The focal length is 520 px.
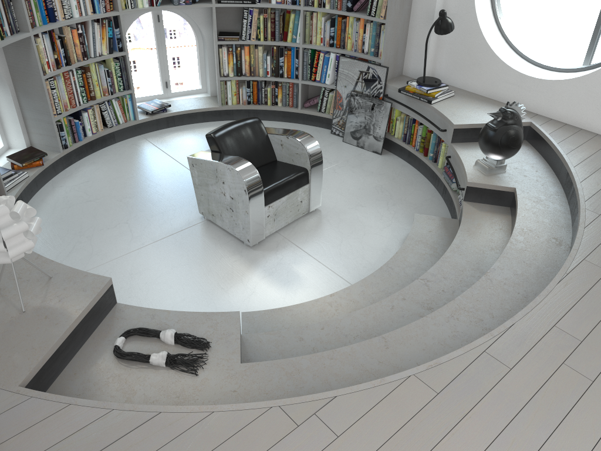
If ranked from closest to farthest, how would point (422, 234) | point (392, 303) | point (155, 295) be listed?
point (392, 303) → point (155, 295) → point (422, 234)

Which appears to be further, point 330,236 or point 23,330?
point 330,236

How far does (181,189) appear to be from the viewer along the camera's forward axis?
4.72m

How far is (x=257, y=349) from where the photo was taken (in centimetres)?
274

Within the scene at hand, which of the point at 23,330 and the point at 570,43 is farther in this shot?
the point at 570,43

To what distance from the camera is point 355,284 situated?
11.3 feet

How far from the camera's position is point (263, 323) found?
3127 millimetres

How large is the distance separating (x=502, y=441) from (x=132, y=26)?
31.2m

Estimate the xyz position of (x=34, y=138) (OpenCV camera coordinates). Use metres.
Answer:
(-2.50, -0.67, 4.90)

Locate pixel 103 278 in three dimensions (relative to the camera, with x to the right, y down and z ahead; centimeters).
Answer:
(-101, 35, 266)

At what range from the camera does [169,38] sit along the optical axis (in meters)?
30.7

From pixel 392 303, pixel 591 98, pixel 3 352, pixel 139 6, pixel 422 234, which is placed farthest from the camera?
pixel 139 6

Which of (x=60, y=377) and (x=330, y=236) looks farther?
(x=330, y=236)

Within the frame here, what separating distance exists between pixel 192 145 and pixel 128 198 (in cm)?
113

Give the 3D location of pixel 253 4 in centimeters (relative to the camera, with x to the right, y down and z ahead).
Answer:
(-48, -210, 534)

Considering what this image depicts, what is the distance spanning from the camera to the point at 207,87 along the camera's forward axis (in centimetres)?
620

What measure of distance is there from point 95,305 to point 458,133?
320 centimetres

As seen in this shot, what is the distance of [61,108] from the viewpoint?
4824 mm

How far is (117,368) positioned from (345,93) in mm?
3878

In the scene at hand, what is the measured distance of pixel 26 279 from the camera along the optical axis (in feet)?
8.66

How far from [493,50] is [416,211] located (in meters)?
1.64

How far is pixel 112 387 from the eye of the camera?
91.1 inches

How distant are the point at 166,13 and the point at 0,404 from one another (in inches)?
1230
